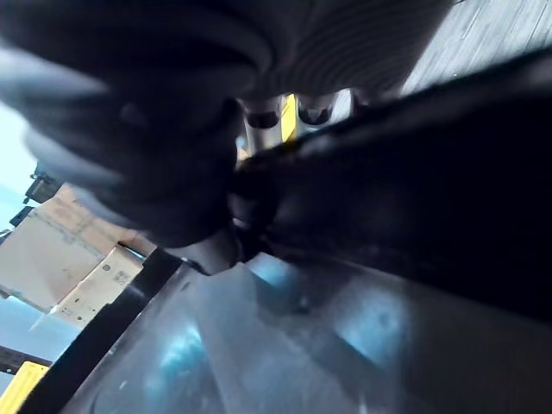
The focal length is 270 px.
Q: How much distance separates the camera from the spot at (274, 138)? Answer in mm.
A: Around 155 millimeters
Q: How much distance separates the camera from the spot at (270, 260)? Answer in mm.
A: Around 141 millimeters
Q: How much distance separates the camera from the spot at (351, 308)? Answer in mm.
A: Around 94 millimeters
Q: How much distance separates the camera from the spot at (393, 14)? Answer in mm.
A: Around 62 millimeters
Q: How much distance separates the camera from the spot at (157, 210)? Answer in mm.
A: Around 80 millimeters
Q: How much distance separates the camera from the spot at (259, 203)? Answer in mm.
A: Around 103 millimeters
